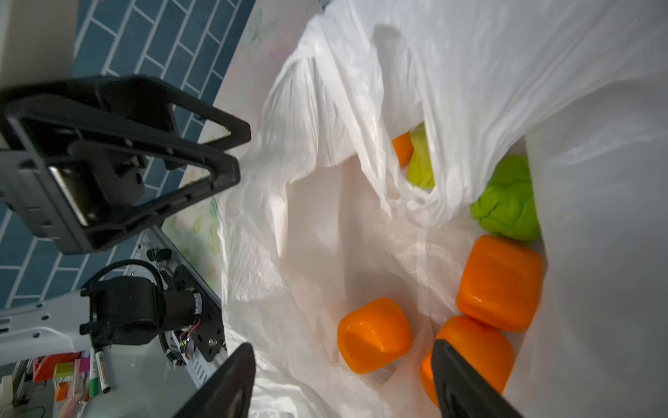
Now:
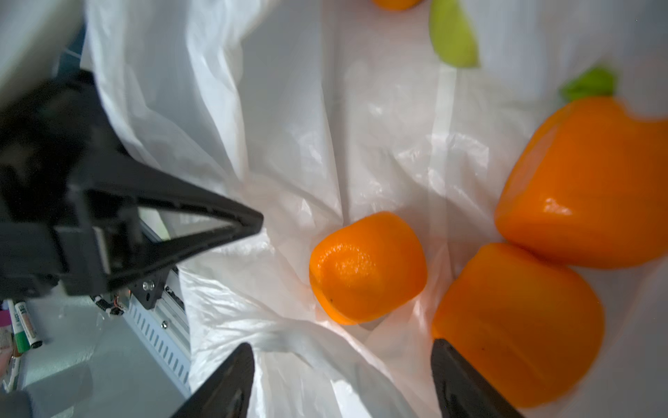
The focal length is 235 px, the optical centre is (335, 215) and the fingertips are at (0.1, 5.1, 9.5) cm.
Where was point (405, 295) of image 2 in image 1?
[399, 352]
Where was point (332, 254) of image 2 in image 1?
[351, 326]
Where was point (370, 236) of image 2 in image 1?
[375, 313]
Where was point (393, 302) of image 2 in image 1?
[391, 356]
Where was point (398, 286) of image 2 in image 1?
[393, 346]
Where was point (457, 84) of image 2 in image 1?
[428, 213]
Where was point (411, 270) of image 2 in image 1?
[401, 335]
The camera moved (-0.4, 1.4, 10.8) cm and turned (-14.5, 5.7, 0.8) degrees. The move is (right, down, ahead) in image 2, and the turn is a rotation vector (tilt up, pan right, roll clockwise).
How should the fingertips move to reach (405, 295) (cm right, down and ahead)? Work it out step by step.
In image 1: (399, 352)
Lens distortion: small
With the camera's turn undone = (399, 352) rotated by (14.5, -5.7, -0.8) degrees = (371, 279)
Parallax in x = 371 - 405 = -34 px
Pixels from centre = 371 - 335 = 36 px
Depth = (focal length · move right - pixels from centre · move ahead) / parallax = (235 · (-0.4) - 36 · 10.8) / (-34) = (-94 - 388.8) / (-34) = -482.8 / (-34) = 14.2 cm
Right of the camera ≈ 4.2 cm
Down from the camera ≈ 4.5 cm
Offset = (right, down, depth) - fingertips = (4.2, 4.5, 14.2) - (0.1, 5.1, 9.5) = (4.1, -0.6, 4.7) cm
Is that point where the fingertips would close? no
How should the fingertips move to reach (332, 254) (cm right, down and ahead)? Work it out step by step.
In image 1: (351, 326)
Lens distortion: small
With the camera's turn undone = (351, 326) rotated by (14.5, -5.7, -0.8) degrees = (328, 260)
Parallax in y = 260 - 254 = 6 px, too small to triangulate
Depth by eye ≈ 14.1 cm
Right of the camera = (x - centre x) · depth / focal length = (332 - 335) · 14.1 / 235 = -0.2 cm
Down from the camera = (y - centre y) · depth / focal length = (254 - 215) · 14.1 / 235 = 2.3 cm
Offset = (right, down, depth) - fingertips = (-0.2, 2.3, 14.1) - (0.1, 5.1, 9.5) = (-0.3, -2.8, 4.6) cm
Is that point where the fingertips would close? no
